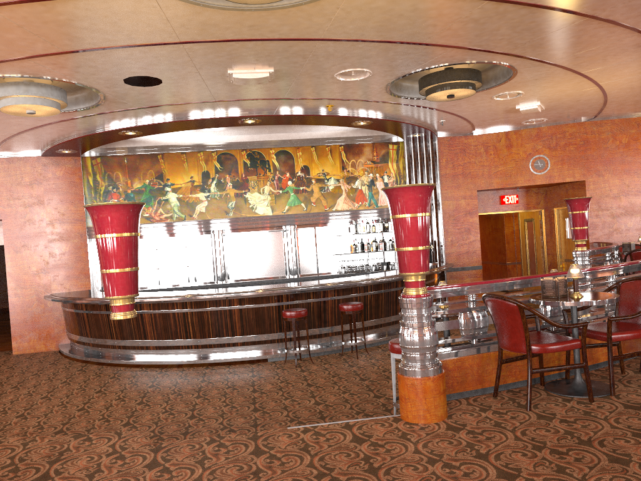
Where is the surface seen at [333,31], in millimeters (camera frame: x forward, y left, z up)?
(5144, -125, 2006)

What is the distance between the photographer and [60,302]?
10.2 m

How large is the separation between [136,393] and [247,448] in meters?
3.64

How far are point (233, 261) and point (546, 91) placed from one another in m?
6.36

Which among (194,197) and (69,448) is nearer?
(69,448)

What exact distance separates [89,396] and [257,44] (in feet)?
14.9

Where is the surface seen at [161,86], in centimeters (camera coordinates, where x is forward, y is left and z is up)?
(647, 186, 189)

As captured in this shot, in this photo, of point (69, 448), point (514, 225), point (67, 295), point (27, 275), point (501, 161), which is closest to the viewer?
point (69, 448)

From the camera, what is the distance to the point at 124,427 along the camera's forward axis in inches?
213

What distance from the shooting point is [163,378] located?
290 inches

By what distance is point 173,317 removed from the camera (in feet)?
26.5

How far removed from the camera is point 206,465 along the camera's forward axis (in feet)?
10.9

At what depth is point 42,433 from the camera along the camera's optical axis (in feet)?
17.8

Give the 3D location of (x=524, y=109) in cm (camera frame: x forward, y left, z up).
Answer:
(900, -331, 224)

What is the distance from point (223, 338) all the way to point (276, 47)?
4274mm

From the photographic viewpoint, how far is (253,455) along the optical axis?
3.43 meters

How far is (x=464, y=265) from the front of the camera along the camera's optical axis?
36.7 feet

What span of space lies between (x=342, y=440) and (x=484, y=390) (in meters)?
1.39

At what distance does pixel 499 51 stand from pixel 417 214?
3273mm

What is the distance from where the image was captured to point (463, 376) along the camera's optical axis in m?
4.28

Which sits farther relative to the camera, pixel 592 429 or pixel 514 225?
pixel 514 225

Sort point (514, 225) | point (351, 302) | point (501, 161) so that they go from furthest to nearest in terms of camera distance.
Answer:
point (514, 225) → point (501, 161) → point (351, 302)

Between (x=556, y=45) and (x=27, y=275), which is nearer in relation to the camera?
(x=556, y=45)
